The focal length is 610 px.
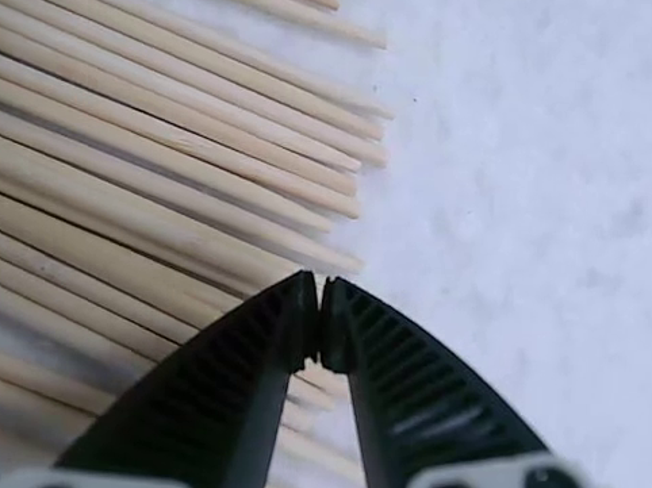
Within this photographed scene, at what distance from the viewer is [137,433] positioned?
0.292ft

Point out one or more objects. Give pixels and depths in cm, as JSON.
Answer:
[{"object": "wooden chopsticks", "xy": [119, 165], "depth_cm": 17.4}]

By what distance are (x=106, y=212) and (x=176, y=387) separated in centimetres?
8.3

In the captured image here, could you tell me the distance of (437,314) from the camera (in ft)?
0.608

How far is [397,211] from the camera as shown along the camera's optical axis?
18.8 centimetres

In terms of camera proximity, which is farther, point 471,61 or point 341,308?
point 471,61

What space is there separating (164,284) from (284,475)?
62mm

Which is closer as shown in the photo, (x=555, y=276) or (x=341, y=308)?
(x=341, y=308)

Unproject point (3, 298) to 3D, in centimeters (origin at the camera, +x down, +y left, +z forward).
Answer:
(1.4, 8.3, 16.3)

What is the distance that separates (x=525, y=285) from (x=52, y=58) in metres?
0.157

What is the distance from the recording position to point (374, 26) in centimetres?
19.9

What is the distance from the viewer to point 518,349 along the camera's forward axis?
7.44 inches

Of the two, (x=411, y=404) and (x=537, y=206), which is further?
(x=537, y=206)

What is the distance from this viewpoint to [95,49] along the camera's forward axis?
7.05 inches

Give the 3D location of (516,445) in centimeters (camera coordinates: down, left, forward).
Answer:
(2.8, -2.6, 8.5)

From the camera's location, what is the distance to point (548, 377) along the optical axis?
190mm

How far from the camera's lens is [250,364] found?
10.6 centimetres

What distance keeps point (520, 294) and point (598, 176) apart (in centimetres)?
5.3
